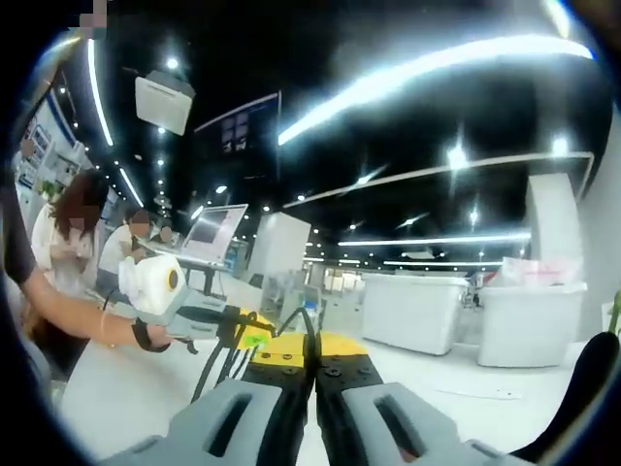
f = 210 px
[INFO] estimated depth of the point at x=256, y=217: 543cm
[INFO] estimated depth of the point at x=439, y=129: 199cm
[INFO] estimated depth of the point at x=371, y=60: 143cm
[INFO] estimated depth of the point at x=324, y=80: 179cm
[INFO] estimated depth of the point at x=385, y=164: 294cm
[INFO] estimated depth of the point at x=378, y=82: 143cm
